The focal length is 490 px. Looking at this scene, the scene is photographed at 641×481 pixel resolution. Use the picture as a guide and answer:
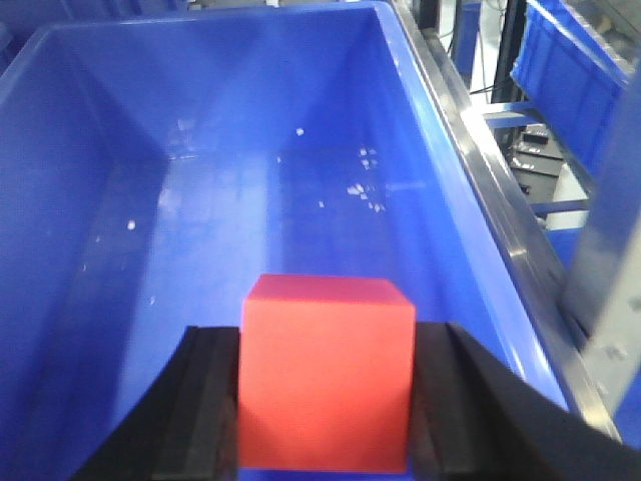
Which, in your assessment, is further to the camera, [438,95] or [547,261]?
[438,95]

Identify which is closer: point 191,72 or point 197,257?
point 197,257

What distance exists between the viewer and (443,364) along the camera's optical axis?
0.319ft

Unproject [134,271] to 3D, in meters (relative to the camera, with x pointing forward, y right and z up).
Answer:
(0.484, -0.181, -0.045)

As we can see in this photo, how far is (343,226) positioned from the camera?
20.37 inches

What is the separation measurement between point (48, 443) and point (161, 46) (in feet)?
1.254

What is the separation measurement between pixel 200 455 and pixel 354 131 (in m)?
0.556

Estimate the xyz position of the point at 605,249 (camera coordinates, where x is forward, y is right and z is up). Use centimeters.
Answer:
(34.9, 19.8, -1.7)

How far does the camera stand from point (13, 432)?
36.7 centimetres

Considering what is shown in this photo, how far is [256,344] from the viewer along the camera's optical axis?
9.7 cm

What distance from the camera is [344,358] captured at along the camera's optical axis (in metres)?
0.097

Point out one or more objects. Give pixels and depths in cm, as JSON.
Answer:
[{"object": "red block", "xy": [328, 370], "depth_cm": 9.7}]

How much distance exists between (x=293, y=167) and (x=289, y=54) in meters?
0.127

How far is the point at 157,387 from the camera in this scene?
0.088 m

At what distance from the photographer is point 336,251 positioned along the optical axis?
1.621 feet

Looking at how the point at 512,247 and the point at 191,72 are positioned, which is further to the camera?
the point at 191,72

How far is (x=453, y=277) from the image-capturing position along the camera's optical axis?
0.297 meters

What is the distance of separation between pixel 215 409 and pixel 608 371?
0.404 metres
